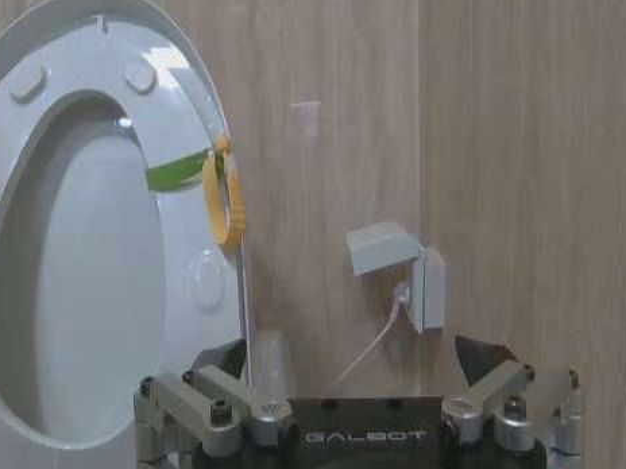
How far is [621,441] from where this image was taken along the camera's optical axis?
314mm

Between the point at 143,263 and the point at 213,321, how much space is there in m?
0.129

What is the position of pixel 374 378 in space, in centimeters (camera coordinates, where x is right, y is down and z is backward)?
(11.3, 19.4, -78.9)

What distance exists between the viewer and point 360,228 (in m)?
0.728

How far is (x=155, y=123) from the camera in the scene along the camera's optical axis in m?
0.499

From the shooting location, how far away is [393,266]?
30.50 inches

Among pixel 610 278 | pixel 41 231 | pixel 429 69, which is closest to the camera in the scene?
pixel 610 278

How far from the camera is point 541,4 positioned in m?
0.421

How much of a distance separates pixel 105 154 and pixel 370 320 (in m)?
0.472

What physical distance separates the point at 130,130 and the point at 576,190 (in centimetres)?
48.7

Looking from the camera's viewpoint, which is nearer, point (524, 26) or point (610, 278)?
point (610, 278)

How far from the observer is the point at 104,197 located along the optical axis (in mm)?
544

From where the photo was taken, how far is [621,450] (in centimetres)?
31.4

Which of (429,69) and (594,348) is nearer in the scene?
(594,348)

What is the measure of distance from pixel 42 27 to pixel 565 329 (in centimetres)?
65.0

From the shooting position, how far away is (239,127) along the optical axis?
0.785 meters

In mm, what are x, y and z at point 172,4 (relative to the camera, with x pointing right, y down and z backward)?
(-246, -303, -772)

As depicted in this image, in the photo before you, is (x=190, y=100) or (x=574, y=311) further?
(x=190, y=100)

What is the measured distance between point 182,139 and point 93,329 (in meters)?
0.210

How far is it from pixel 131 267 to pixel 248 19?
15.89 inches

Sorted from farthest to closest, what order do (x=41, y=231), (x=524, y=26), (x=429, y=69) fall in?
1. (x=429, y=69)
2. (x=41, y=231)
3. (x=524, y=26)

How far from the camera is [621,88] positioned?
314mm

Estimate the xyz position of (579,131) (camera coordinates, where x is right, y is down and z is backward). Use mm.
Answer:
(233, -67, -364)
